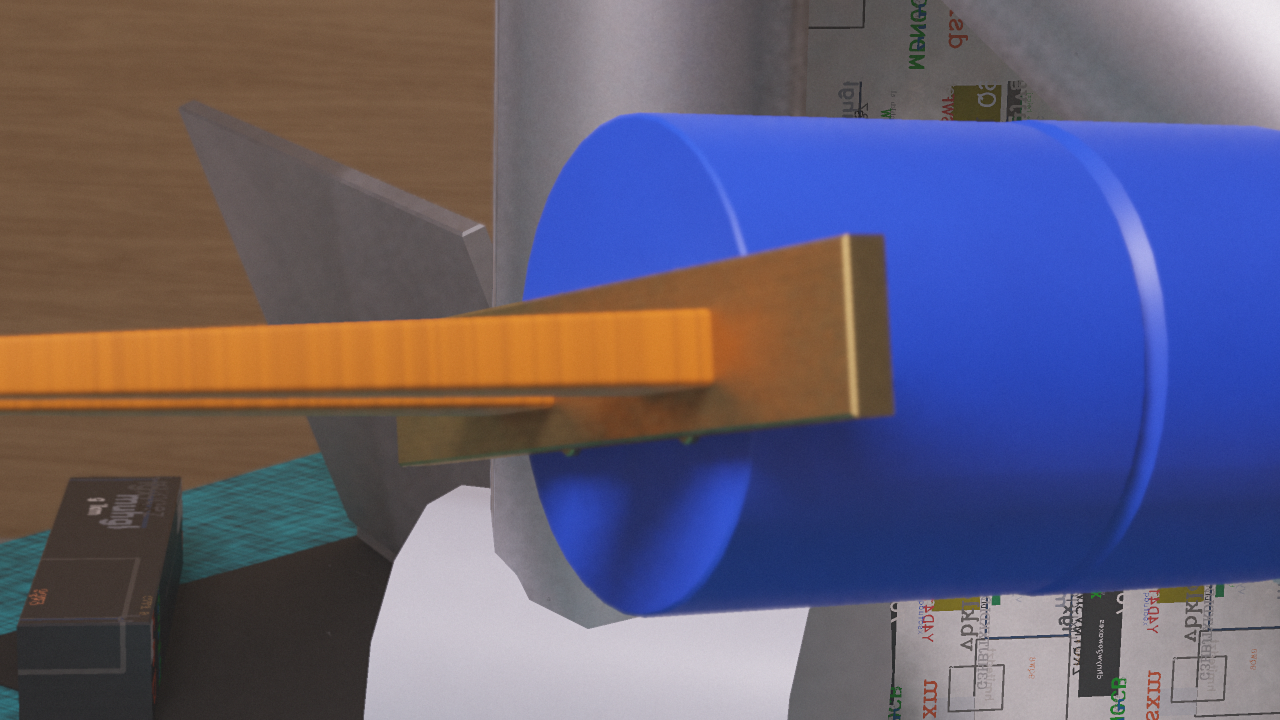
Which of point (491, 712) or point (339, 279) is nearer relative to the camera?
point (491, 712)

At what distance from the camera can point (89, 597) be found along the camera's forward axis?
1.03 meters

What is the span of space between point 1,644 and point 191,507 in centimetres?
20.0

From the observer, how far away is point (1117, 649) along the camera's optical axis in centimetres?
75.6

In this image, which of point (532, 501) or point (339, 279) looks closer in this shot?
point (532, 501)

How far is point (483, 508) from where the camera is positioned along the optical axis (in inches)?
26.81

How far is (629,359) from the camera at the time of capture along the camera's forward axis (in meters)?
0.38

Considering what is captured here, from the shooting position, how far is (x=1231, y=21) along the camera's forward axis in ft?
1.66

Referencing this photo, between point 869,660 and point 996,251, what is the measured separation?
296 millimetres

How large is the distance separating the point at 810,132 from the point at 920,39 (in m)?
0.31

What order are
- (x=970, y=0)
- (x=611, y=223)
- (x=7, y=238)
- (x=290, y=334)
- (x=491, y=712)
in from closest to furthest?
(x=290, y=334)
(x=611, y=223)
(x=970, y=0)
(x=491, y=712)
(x=7, y=238)

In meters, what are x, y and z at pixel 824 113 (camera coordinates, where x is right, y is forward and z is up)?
(0.043, 0.713, 0.058)

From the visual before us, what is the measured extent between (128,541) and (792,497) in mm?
738

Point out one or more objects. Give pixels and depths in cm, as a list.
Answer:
- box (102,601): 102.6 cm

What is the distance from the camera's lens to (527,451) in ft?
1.41

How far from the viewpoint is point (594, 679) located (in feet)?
2.11

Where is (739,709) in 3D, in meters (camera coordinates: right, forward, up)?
(0.021, 0.632, -0.073)

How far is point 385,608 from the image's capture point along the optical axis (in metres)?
0.66
